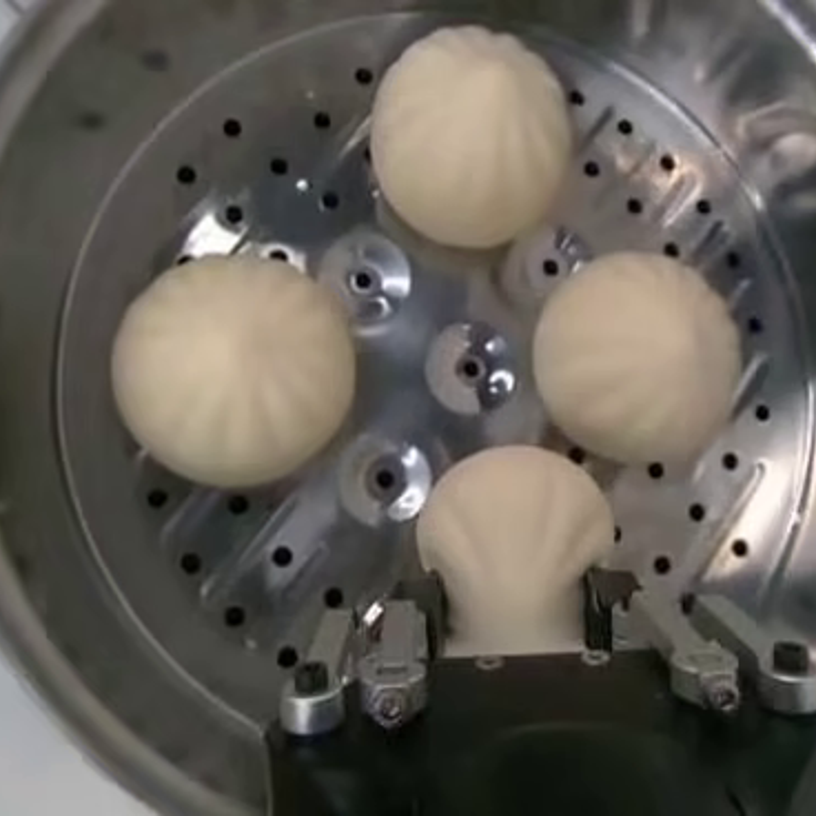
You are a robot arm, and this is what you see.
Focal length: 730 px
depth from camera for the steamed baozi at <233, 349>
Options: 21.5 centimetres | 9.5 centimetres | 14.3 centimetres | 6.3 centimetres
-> 21.5 centimetres
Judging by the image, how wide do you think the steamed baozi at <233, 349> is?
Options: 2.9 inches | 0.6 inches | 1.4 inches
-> 2.9 inches
